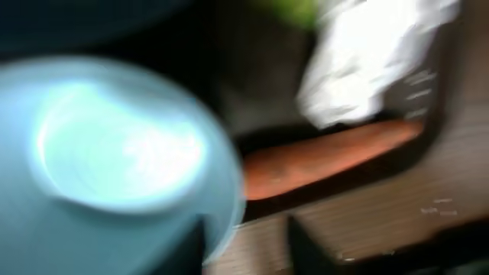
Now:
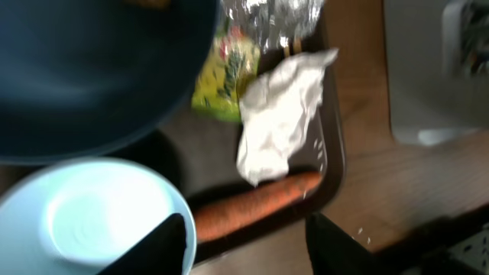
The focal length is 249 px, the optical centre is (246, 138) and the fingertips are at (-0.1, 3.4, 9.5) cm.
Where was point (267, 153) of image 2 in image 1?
[347, 82]
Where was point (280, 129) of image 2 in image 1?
[373, 47]
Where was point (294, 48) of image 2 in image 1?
out of view
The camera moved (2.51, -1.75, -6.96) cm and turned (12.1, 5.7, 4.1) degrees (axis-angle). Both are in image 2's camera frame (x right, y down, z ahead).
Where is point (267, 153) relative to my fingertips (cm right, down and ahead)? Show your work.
Match in image 1: (347, 82)
Lens distortion: small
Corrected for the turn = (347, 82) rotated by (-12.1, -5.7, -4.1) degrees = (315, 131)
Disparity in x = 315 - 267 = 48 px
Pixels from centre = 315 - 246 = 69 px
Depth = (focal length * move right - pixels from centre * move ahead) / disparity = (249 * 2.51 - 69 * (-6.96)) / 48 = (624.99 - (-480.24)) / 48 = 1105.23 / 48 = 23.0 cm
Right of the camera = (x - centre x) * depth / focal length = (267 - 246) * 23.0 / 249 = 1.9 cm
Down from the camera = (y - centre y) * depth / focal length = (153 - 138) * 23.0 / 249 = 1.4 cm
From the fingertips = (right, down, depth) - fingertips = (1.9, 1.4, 23.0) - (-0.1, 3.4, 9.5) = (2.0, -2.0, 13.5) cm
Between the fingers? no
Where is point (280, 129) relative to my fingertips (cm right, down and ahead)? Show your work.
Match in image 1: (373, 47)
Lens distortion: small
Corrected for the turn = (373, 47) rotated by (-12.1, -5.7, -4.1) degrees = (333, 99)
Disparity in x = 333 - 280 = 53 px
Pixels from centre = 333 - 246 = 87 px
Depth = (focal length * move right - pixels from centre * move ahead) / disparity = (249 * 2.51 - 87 * (-6.96)) / 53 = (624.99 - (-605.52)) / 53 = 1230.51 / 53 = 23.2 cm
Right of the camera = (x - centre x) * depth / focal length = (280 - 246) * 23.2 / 249 = 3.2 cm
Down from the camera = (y - centre y) * depth / focal length = (129 - 138) * 23.2 / 249 = -0.8 cm
From the fingertips = (right, down, depth) - fingertips = (3.2, -0.8, 23.2) - (-0.1, 3.4, 9.5) = (3.3, -4.2, 13.7) cm
Between the fingers? no
